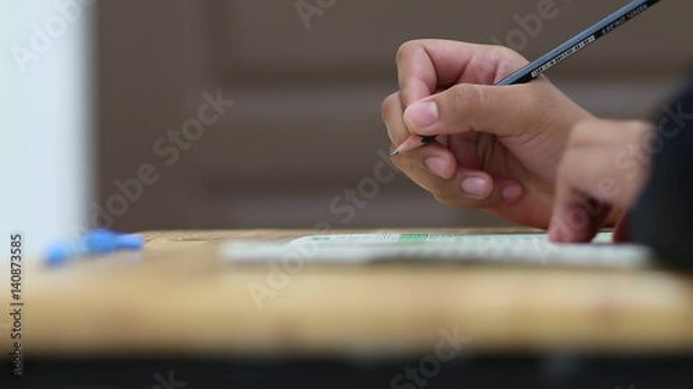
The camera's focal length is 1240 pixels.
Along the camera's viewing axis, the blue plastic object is 62.7cm out.
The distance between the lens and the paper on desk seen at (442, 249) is 60.9cm.
